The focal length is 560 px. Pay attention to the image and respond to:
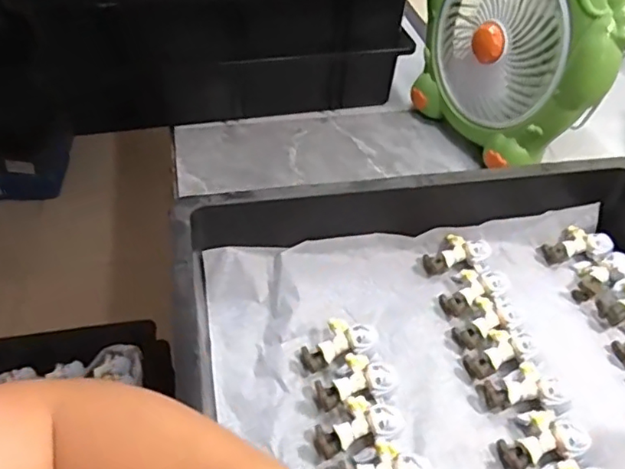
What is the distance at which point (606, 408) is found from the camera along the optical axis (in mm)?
426

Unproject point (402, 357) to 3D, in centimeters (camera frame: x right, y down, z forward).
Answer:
(7.3, 9.9, 45.2)

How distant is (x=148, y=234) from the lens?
6.743 ft

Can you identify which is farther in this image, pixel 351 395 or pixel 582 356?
pixel 582 356

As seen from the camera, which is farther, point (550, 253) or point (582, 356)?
point (550, 253)

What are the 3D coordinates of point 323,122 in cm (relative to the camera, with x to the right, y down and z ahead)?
(1.5, -14.7, 73.3)

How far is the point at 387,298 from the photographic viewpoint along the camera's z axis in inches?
20.07

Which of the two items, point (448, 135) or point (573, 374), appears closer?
point (573, 374)

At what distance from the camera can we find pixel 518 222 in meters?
0.54

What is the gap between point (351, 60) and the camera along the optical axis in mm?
683

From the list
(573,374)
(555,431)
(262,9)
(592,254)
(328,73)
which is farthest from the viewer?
(328,73)

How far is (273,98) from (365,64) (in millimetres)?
131

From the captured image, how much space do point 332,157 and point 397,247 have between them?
18.3 cm

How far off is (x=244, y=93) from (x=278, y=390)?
1.427ft

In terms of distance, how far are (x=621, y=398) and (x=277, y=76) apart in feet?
1.68

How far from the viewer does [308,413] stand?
16.78 inches

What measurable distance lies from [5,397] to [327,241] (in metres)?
0.30

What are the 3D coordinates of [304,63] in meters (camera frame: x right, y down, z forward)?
(-0.010, -0.210, 0.686)

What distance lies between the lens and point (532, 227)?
0.55m

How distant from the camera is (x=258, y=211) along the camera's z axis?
477 mm

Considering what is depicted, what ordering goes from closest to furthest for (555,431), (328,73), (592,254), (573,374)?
(555,431) → (573,374) → (592,254) → (328,73)

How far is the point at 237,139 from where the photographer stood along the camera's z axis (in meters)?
0.72

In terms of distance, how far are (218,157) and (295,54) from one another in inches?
6.20
